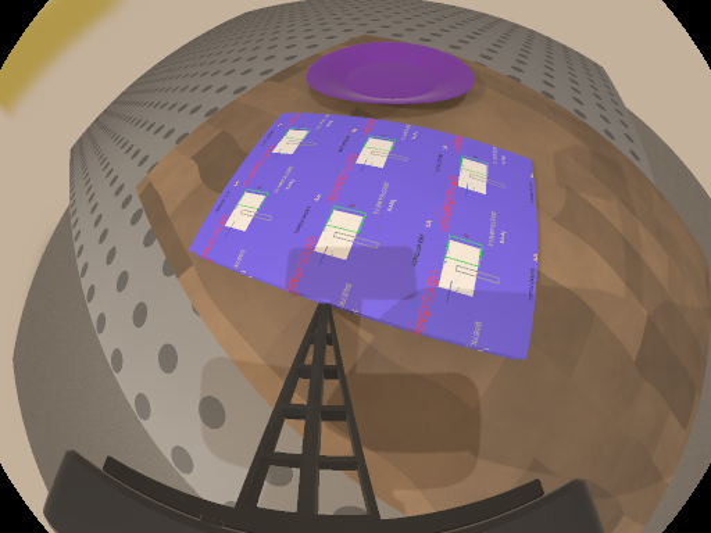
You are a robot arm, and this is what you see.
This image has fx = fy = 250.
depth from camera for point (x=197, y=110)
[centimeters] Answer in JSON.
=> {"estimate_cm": 24.2}
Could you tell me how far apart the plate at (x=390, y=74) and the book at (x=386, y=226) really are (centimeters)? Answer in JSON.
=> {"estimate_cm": 19.6}
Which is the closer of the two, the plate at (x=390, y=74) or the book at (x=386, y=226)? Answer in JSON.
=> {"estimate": "book"}
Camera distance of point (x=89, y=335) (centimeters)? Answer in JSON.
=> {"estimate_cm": 108.1}
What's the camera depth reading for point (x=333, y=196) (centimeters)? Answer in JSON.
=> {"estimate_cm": 14.3}
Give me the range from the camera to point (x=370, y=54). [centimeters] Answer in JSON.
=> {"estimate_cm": 22.3}
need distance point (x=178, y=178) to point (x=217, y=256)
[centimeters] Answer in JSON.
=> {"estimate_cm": 12.4}
